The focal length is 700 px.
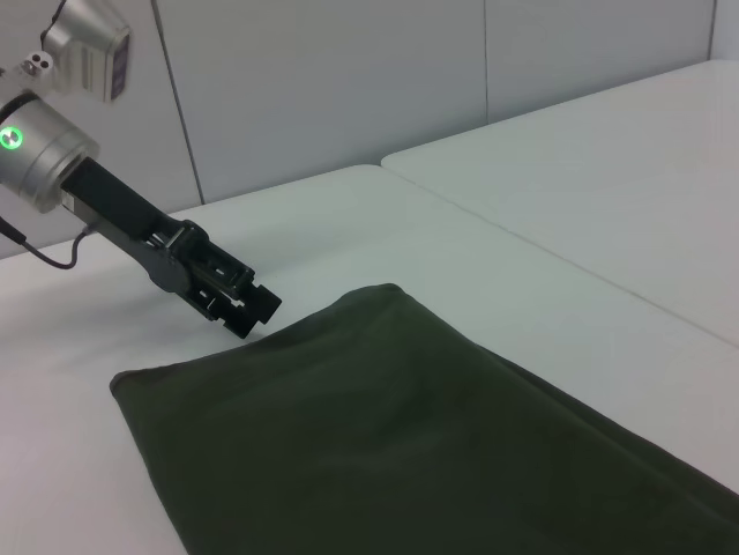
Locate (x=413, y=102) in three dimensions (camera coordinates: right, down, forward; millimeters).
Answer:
(46, -214, 849)

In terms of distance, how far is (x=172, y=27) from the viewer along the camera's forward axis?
0.691 meters

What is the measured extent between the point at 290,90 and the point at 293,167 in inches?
3.34

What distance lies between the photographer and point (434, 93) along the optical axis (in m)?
0.858

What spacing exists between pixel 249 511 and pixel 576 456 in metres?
0.170

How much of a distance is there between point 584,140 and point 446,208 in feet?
0.763

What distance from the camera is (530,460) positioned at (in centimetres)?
36.7

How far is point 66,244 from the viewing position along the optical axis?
0.705 m

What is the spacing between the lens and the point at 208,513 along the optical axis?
359 mm

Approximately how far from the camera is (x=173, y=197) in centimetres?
74.8

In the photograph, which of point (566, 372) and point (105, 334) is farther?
point (105, 334)

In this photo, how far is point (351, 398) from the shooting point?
0.428 metres

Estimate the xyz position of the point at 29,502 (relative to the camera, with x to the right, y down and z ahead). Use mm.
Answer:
(-189, 121, 384)

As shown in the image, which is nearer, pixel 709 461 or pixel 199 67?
pixel 709 461

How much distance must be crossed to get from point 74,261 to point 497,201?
39.6 centimetres

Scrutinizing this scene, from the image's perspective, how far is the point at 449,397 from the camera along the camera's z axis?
0.419 m

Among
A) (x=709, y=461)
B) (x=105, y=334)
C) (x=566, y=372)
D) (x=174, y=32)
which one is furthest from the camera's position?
(x=174, y=32)

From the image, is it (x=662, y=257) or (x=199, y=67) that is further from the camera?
(x=199, y=67)

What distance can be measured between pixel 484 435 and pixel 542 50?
26.06 inches

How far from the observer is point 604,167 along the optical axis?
2.389 feet

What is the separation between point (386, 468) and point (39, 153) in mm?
298

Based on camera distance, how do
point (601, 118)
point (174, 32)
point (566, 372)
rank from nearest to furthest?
point (566, 372)
point (174, 32)
point (601, 118)

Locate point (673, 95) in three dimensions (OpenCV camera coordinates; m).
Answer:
(0.385, -0.238, 0.914)
